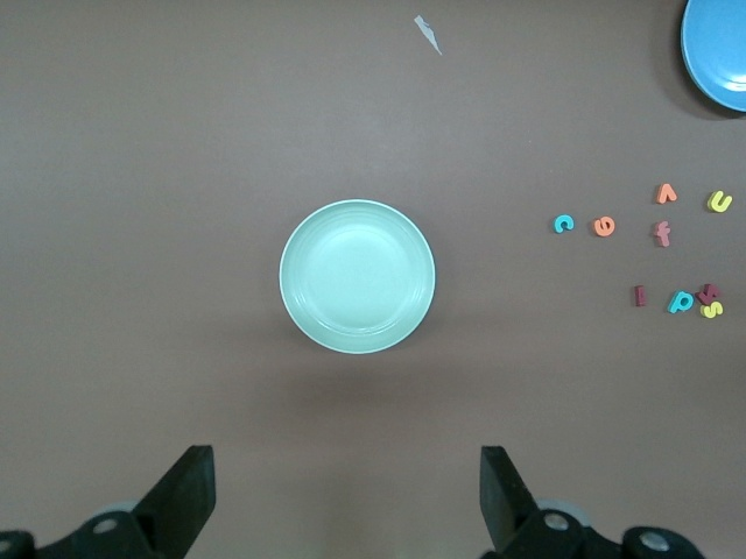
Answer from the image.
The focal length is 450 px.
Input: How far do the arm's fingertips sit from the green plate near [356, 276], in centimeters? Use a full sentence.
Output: Measured at the fingertips, my distance to the green plate near [356, 276] is 43.3 cm.
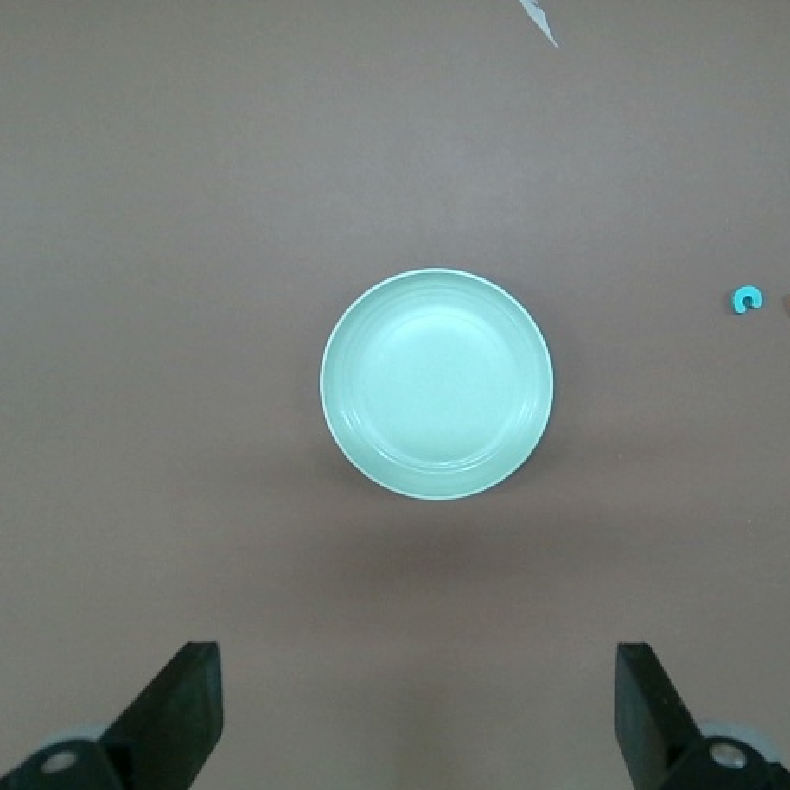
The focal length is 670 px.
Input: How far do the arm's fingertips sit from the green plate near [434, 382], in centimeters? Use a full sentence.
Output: Measured at the fingertips, my distance to the green plate near [434, 382] is 42.9 cm.
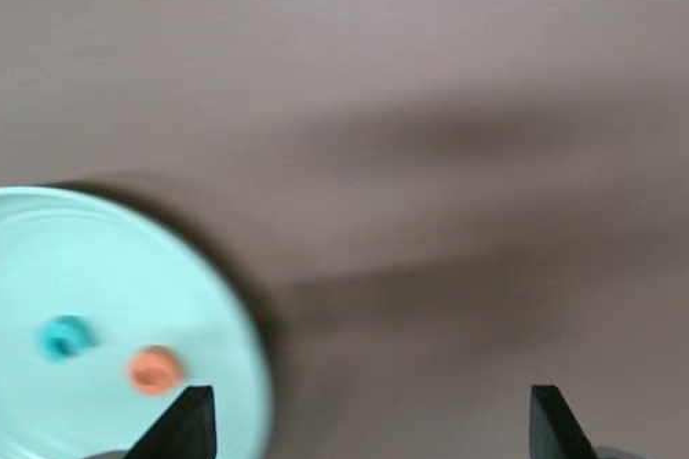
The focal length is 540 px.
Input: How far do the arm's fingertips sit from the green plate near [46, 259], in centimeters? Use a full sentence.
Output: Measured at the fingertips, my distance to the green plate near [46, 259] is 19.4 cm.
